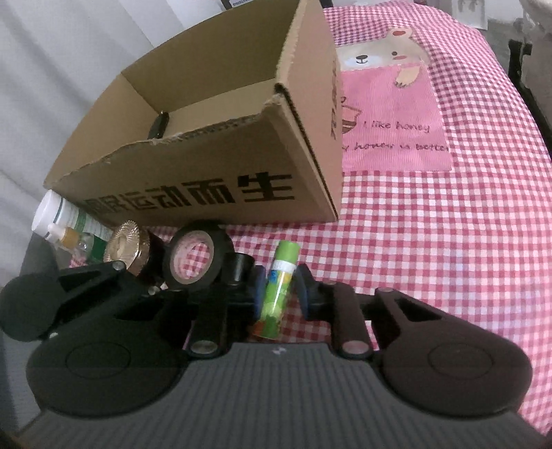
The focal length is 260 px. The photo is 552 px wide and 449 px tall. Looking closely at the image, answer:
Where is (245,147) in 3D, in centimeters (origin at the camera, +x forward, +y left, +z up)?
(10.9, 1.5, 2.8)

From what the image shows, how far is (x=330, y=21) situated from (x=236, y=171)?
1.171 ft

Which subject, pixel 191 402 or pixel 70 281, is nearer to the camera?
pixel 191 402

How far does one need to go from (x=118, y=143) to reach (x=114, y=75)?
104.2 centimetres

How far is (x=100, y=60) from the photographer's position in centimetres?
85.4

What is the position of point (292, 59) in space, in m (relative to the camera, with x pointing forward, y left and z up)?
(0.097, -0.005, 0.065)

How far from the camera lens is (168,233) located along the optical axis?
0.231 meters

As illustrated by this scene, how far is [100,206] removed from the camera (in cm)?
21.5

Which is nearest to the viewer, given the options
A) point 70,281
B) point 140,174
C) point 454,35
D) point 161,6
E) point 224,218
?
point 70,281

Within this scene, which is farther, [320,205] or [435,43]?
[435,43]

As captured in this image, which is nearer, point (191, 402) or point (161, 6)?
point (191, 402)

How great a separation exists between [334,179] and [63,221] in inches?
9.68

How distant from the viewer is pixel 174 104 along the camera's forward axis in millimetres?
348

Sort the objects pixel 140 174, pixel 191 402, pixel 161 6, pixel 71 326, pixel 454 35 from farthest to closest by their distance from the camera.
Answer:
pixel 161 6, pixel 454 35, pixel 140 174, pixel 71 326, pixel 191 402

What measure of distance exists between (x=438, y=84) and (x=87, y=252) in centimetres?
37.6

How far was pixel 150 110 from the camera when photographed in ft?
1.159

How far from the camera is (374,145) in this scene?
0.193 metres

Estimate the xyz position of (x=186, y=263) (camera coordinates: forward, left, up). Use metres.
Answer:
(0.206, 0.079, -0.042)

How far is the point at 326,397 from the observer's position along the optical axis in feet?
0.129

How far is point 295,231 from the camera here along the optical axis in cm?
18.3

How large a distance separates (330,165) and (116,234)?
18.9cm

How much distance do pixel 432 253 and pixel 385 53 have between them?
24.4cm

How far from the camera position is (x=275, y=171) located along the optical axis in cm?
12.3
